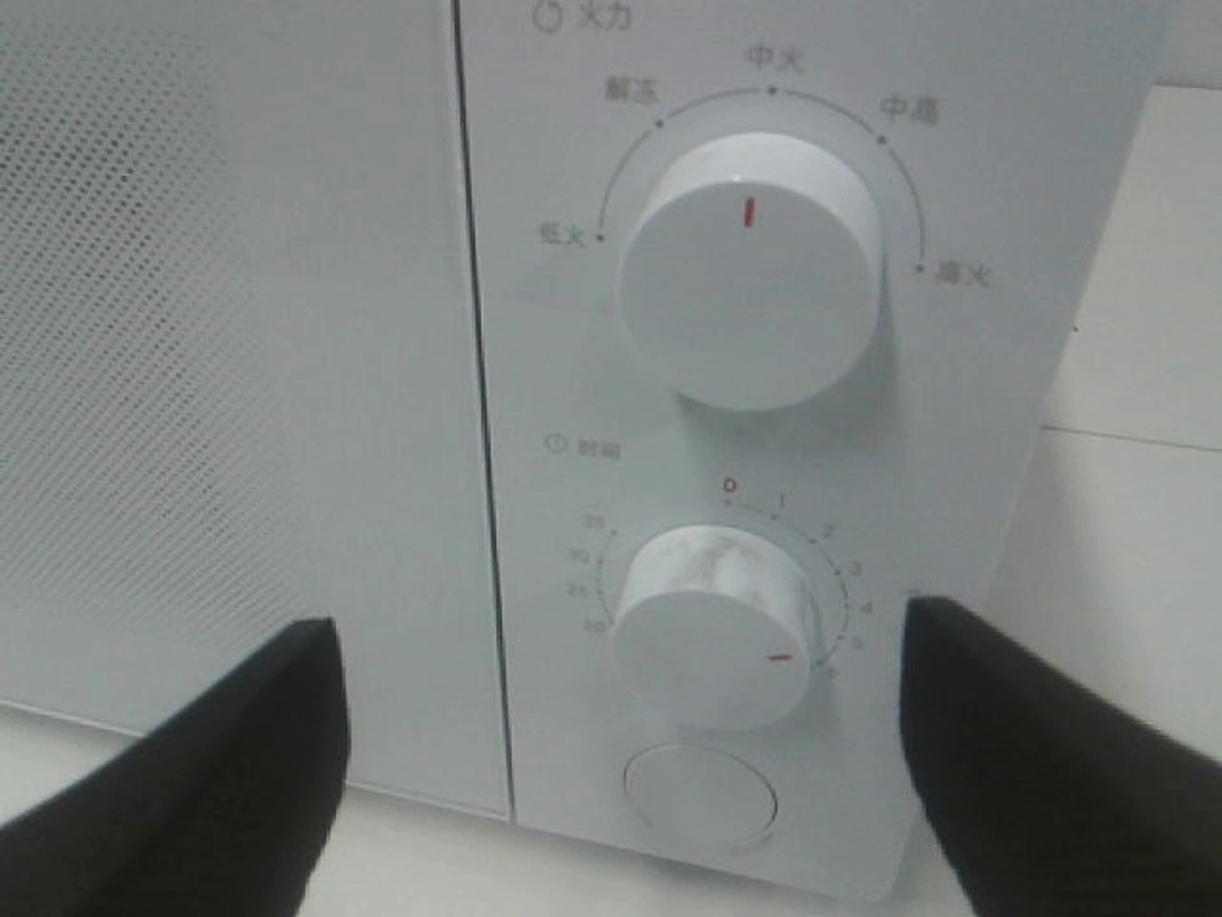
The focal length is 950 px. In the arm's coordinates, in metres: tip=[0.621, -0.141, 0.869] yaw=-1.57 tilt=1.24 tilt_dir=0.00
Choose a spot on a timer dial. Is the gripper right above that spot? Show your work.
Timer dial: pixel (716, 627)
Where the gripper would land: below the picture
Gap right in the picture ≈ 0.019 m
Gap up in the picture ≈ 0.032 m
Picture right, in the arm's axes = (cos(yaw), sin(yaw)) = (cos(-1.57), sin(-1.57)) = (0.001, -1.000)
Picture up, in the arm's axes = (-sin(yaw), cos(yaw)) = (1.000, 0.001)
Move = gap right · picture right + gap up · picture up = 0.019 · (0.001, -1.000) + 0.032 · (1.000, 0.001) = (0.032, -0.019) m
New position = tip + move = (0.621, -0.141) + (0.032, -0.019) = (0.653, -0.160) m
Distance to move = √(0.032² + (-0.019)²) = 0.037 m
Lined up (within 0.02 m)? 0.037 ≥ 0.02, so no
